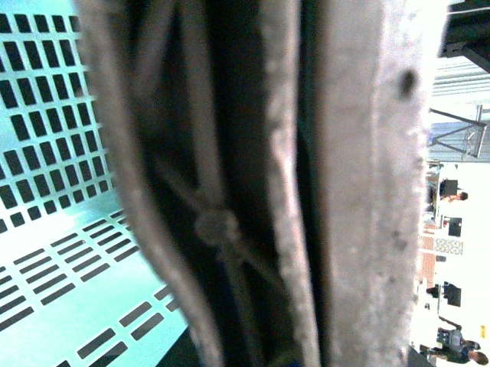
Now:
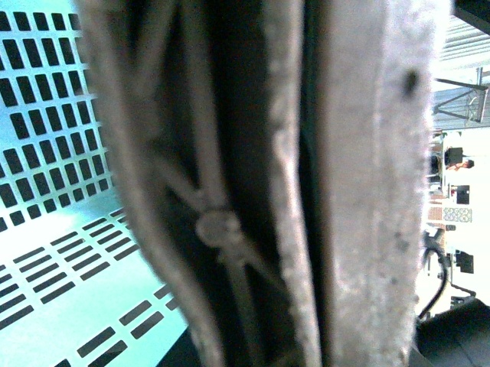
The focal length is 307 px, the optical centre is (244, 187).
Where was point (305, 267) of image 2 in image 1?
moved
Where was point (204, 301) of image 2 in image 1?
on the gripper
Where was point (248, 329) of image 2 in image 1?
on the gripper
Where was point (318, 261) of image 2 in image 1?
on the gripper
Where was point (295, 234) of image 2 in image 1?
moved
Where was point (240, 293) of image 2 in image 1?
on the gripper
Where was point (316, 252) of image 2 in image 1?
on the gripper
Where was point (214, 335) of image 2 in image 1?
on the gripper
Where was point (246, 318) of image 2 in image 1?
on the gripper
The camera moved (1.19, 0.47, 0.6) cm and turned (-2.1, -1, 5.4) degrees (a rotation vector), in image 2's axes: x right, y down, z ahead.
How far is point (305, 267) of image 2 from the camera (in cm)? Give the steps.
Match in image 1: it moved, so can't triangulate
Depth: about 5.4 cm
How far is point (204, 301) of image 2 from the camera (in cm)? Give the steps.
Match in image 1: it moves with the camera, so can't triangulate
Depth: about 5.8 cm
